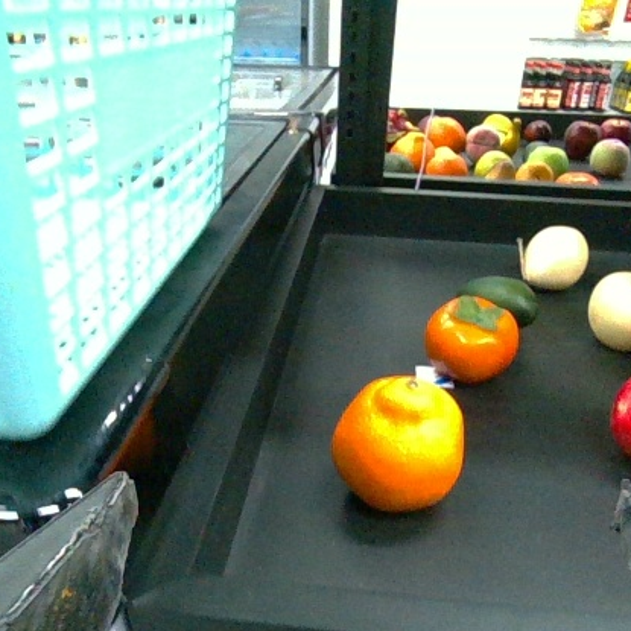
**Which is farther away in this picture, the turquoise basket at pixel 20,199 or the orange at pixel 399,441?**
orange

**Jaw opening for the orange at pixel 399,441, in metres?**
0.095

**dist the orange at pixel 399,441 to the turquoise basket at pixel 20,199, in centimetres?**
29.0

